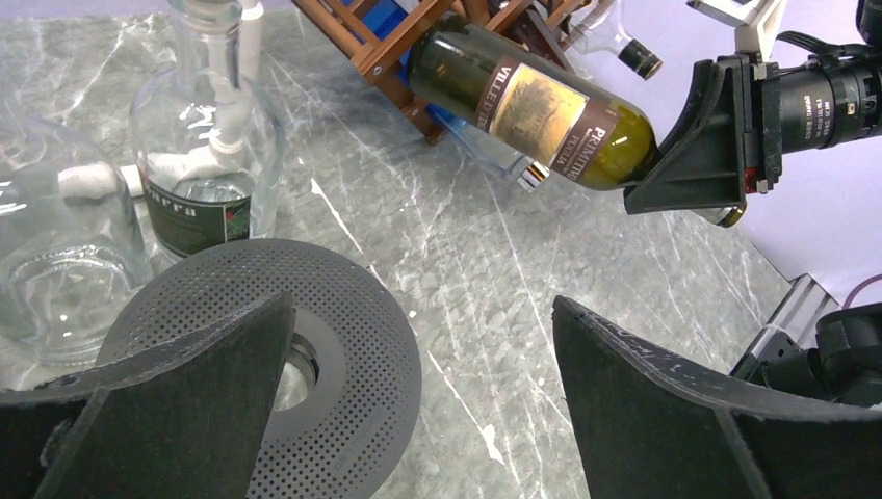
1. Does a tool sliding straight from the wine bottle at (543, 109) to the grey perforated disc move toward the image's left edge?
(A) yes
(B) no
A
2. Which side of the photo, bottom or top, should a crop start from so that the grey perforated disc disappears before the wine bottle at (543, 109)?
(A) bottom
(B) top
A
3. Suppose the grey perforated disc gets carried past the wine bottle at (543, 109) to its far side. Would it go right or left across the image?
(A) right
(B) left
A
